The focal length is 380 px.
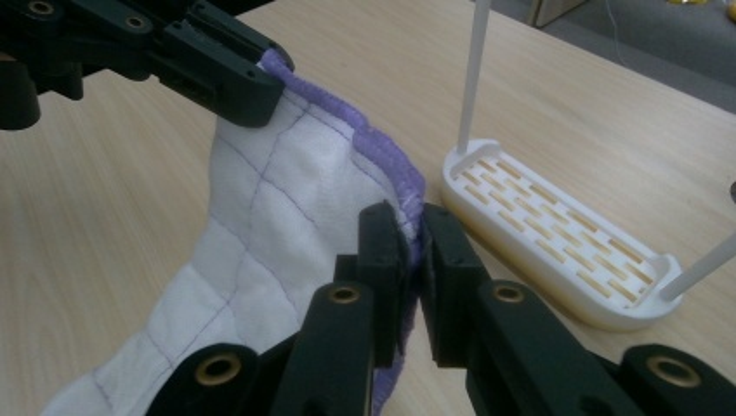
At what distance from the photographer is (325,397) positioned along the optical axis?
0.047 meters

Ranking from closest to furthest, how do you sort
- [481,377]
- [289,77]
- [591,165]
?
1. [481,377]
2. [289,77]
3. [591,165]

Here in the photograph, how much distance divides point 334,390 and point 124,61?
0.123 meters

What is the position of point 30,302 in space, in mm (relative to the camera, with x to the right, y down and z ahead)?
(-233, 66, 259)

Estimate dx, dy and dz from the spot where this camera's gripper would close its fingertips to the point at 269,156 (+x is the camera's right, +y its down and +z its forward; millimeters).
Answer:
(-44, -25, 23)

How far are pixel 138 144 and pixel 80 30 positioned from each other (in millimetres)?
272

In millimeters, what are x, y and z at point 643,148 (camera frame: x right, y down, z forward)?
(229, -50, 311)

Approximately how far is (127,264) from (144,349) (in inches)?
2.95

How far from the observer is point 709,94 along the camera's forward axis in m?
1.269

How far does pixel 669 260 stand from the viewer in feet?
0.734

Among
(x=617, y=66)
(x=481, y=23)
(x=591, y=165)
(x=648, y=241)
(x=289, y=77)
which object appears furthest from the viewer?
(x=617, y=66)

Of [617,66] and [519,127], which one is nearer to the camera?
[519,127]

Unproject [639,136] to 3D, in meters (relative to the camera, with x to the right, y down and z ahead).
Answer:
(0.232, -0.061, 0.320)

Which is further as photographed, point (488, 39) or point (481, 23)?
point (488, 39)

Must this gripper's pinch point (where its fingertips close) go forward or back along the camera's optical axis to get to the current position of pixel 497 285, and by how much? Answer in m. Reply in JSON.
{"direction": "back", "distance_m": 0.042}

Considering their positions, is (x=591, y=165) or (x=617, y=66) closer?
(x=591, y=165)

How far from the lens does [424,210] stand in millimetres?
95

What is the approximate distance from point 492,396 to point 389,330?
0.022m

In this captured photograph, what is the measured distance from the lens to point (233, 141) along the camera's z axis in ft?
0.480

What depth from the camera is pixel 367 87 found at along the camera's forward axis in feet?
1.248

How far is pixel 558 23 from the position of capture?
5.180 feet

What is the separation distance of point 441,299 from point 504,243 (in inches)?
7.55

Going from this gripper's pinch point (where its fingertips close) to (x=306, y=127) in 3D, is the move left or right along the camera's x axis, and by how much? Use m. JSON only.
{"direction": "left", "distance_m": 0.029}

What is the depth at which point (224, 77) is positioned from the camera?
0.127m

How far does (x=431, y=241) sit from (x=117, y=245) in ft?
0.938

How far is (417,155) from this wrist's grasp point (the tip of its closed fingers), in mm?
217

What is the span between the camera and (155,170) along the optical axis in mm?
328
